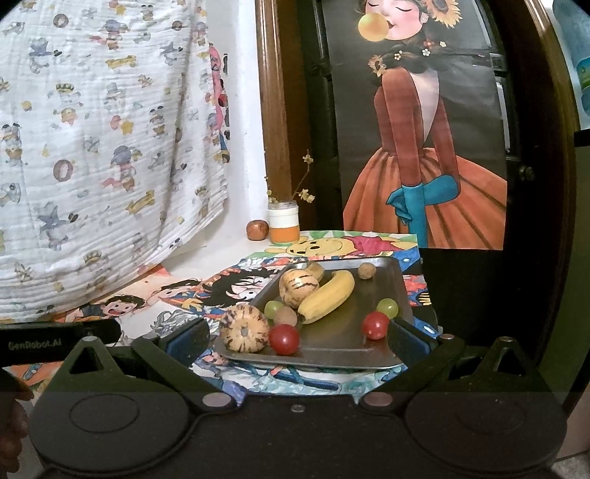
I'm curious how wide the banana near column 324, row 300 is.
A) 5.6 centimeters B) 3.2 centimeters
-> B
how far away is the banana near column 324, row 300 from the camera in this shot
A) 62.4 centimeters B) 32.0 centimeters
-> B
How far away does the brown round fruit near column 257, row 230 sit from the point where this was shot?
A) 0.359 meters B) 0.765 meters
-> B
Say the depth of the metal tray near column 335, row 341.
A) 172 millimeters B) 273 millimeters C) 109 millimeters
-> B
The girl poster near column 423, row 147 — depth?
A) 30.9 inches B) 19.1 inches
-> A
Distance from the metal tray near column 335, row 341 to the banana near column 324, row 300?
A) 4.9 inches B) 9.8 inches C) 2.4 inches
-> C
